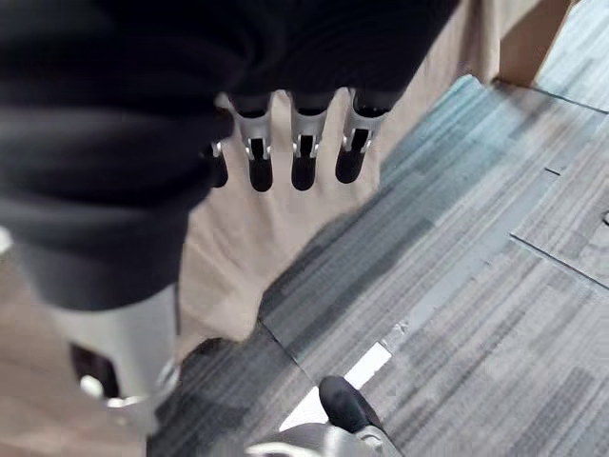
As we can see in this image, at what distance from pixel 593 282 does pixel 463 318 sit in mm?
214

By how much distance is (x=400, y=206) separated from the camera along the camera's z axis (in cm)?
66.5

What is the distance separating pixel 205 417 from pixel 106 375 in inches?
21.92

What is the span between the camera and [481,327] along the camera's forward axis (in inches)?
19.60

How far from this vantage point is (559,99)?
2.323 ft

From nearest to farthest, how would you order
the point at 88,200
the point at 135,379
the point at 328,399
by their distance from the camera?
1. the point at 88,200
2. the point at 135,379
3. the point at 328,399

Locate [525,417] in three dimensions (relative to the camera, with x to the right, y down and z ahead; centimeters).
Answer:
(32.7, 24.7, 42.7)

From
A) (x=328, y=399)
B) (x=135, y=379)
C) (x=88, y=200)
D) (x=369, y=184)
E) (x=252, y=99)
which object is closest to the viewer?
(x=88, y=200)

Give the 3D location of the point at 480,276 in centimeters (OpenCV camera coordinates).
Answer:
(32.9, 5.6, 54.1)

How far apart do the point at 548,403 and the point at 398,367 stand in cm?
20.8

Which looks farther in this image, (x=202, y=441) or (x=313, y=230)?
(x=202, y=441)

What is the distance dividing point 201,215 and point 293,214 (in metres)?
0.131

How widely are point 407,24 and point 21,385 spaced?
13.20 inches

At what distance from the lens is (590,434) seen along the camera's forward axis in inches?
15.73

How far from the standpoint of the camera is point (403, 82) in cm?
7.9

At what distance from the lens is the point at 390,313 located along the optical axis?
1.807 feet

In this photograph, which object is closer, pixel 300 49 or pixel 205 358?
pixel 300 49

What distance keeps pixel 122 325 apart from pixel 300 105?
10.7 centimetres

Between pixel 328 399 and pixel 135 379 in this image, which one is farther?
pixel 328 399

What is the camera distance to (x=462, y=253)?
1.873 ft

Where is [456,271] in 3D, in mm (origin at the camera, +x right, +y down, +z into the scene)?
(295, 49, 557)

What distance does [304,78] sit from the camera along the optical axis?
7.2 centimetres

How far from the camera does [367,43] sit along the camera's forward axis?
6.5 centimetres
